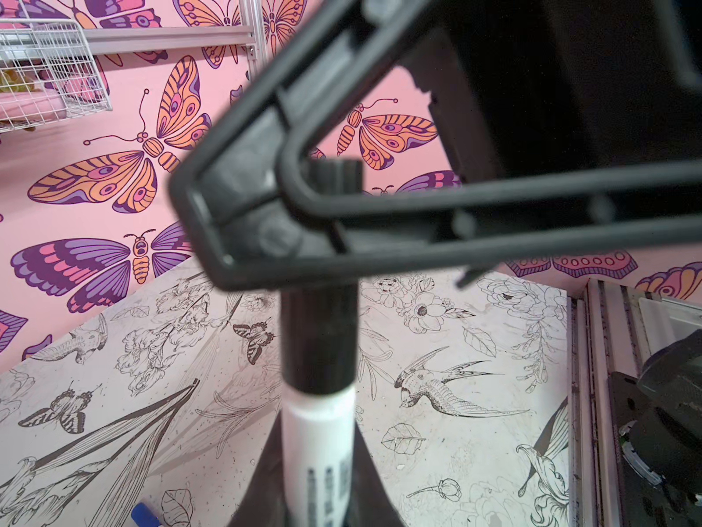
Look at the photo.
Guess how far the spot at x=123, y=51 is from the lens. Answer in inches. 16.7 in
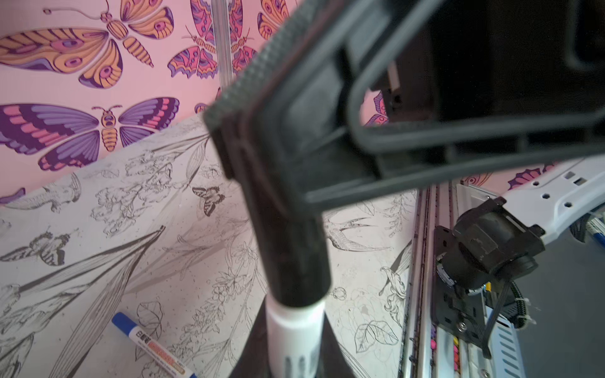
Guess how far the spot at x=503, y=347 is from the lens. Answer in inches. 12.1 in
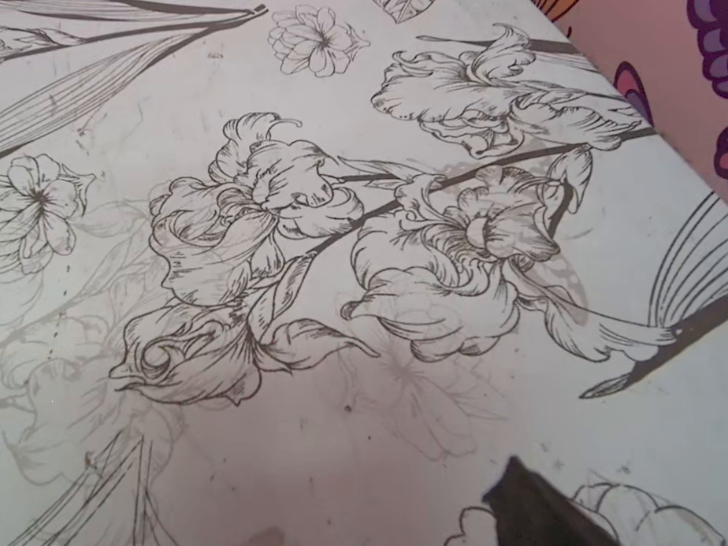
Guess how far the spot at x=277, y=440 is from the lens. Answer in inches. 7.0 in
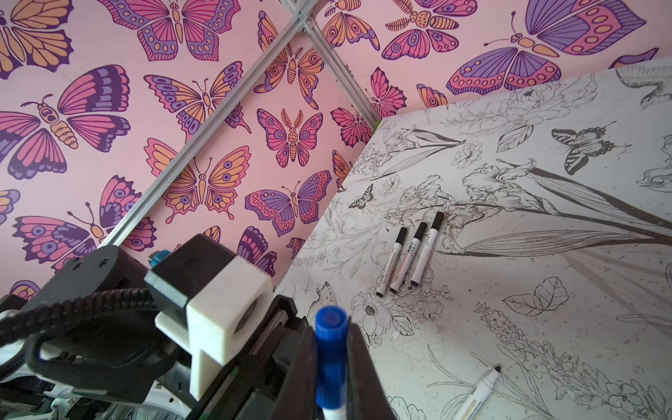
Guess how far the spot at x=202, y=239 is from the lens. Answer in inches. 4.6 in
